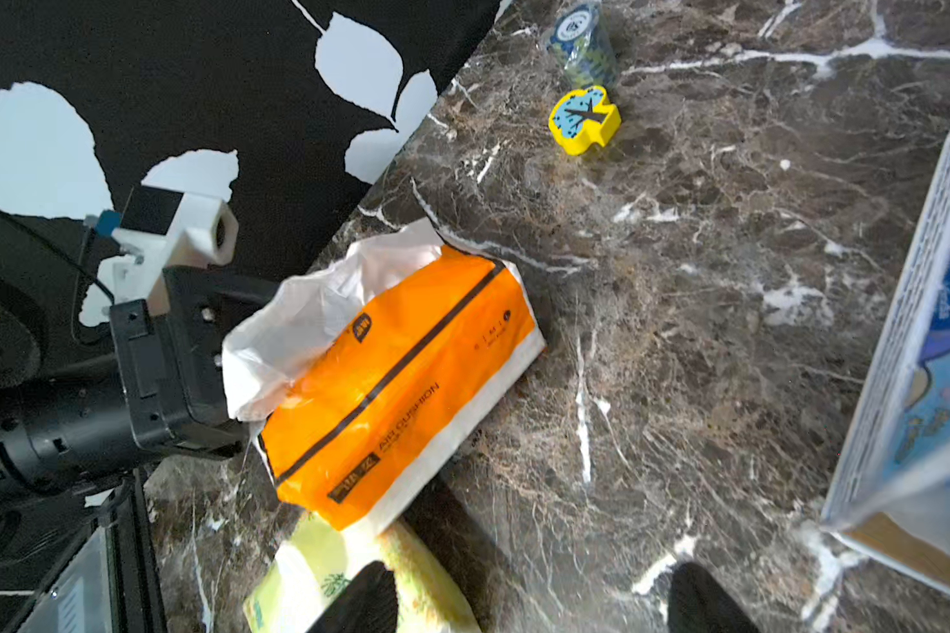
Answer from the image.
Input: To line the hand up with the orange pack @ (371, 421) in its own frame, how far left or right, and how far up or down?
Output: 75 millimetres to the left / 40 millimetres down
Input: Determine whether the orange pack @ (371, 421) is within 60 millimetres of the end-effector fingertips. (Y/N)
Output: N
